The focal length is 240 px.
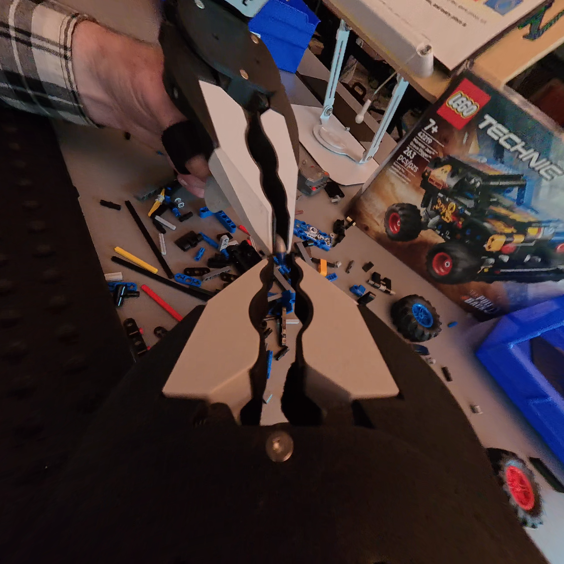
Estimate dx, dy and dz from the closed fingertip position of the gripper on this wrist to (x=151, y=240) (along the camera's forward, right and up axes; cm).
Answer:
(6.9, -12.3, 2.4)

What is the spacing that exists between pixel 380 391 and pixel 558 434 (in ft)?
1.185

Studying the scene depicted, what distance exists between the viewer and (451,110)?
0.759 ft

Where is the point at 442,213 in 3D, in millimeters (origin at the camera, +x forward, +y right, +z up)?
(290, 196, 84)

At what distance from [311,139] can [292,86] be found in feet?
0.679

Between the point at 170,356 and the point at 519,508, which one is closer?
the point at 170,356

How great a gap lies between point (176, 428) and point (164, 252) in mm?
196

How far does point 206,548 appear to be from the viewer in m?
0.037

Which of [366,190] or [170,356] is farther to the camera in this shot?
[366,190]

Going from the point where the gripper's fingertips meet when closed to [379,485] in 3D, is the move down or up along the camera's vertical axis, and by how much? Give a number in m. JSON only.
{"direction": "down", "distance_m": 0.053}

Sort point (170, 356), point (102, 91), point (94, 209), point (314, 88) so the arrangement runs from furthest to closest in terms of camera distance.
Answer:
point (314, 88), point (94, 209), point (102, 91), point (170, 356)

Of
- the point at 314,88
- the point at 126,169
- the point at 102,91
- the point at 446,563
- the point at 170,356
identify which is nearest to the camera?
the point at 446,563

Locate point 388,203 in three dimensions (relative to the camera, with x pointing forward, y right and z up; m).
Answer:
(0.316, 0.142, 0.105)

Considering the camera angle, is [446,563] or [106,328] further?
[106,328]

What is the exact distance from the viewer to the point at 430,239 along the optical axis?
1.038 feet

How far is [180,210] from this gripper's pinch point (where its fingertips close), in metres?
0.165

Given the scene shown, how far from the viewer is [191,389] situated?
0.064 metres

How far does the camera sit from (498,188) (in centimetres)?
25.0

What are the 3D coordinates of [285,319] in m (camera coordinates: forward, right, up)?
(0.224, 0.003, -0.036)

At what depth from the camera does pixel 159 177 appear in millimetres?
267

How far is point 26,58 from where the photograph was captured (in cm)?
17.0

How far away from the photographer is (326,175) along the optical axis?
35.8 centimetres

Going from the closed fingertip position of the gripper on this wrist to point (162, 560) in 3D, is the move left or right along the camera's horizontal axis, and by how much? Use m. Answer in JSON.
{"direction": "left", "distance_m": 0.019}

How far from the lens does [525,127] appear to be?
8.42 inches

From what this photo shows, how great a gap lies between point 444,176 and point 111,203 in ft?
1.146

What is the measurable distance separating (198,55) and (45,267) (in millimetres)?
167

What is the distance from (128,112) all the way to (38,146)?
9.8 cm
